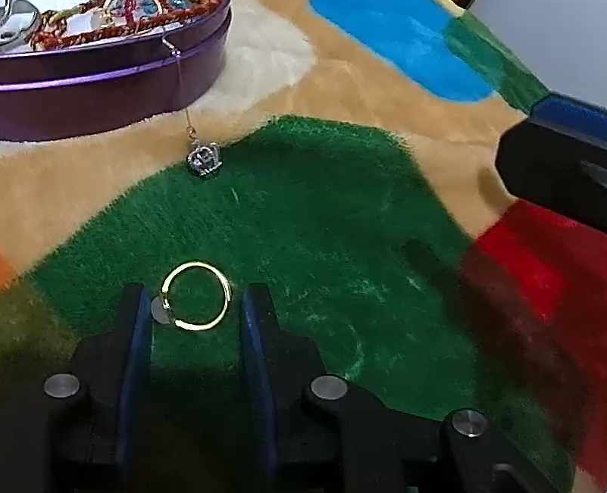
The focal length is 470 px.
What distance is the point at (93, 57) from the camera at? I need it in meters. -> 0.107 m.
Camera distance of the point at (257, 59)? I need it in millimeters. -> 170 mm.
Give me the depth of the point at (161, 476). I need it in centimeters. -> 9.5 cm.
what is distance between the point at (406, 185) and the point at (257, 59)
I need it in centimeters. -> 7.5 cm.
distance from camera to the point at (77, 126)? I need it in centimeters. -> 12.3 cm.
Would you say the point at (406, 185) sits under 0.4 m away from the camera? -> Yes.
